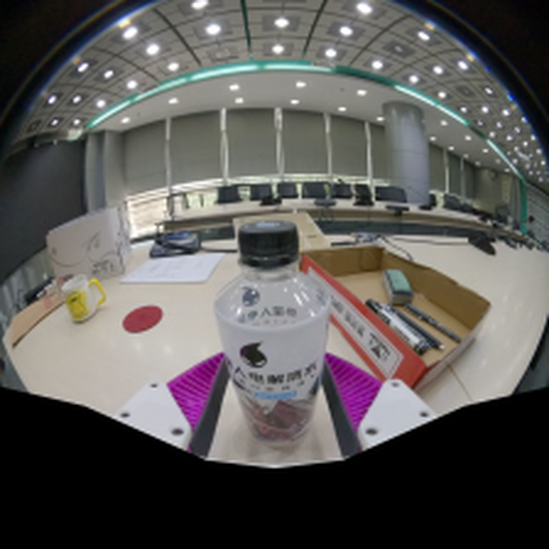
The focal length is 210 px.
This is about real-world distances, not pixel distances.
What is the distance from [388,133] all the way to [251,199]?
11.741ft

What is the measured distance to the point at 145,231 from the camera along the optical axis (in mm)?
4719

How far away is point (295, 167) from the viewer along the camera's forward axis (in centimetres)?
498.2

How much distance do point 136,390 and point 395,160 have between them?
197.40 inches

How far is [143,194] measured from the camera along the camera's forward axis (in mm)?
4322

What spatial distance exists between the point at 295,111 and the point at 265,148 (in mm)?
1365

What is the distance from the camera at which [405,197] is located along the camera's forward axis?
289.0 centimetres

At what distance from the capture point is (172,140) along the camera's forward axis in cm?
399.6

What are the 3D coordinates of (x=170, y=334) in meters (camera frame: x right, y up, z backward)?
(-0.174, -0.101, -0.313)

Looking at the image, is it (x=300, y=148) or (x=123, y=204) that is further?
(x=300, y=148)

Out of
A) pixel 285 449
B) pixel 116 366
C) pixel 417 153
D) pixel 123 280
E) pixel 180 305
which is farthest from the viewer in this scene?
pixel 417 153

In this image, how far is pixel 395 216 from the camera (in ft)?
5.903

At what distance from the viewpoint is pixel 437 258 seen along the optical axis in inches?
22.72

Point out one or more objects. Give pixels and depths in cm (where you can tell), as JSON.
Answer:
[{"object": "dark ceiling", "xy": [270, 37]}, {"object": "pale wooden desk", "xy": [172, 314], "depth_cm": 36.5}]

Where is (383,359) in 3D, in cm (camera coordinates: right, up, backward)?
(12.7, -10.1, -21.5)

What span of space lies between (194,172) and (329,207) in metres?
4.067

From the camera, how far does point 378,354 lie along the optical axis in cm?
22.3

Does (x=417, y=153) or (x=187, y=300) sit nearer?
(x=187, y=300)
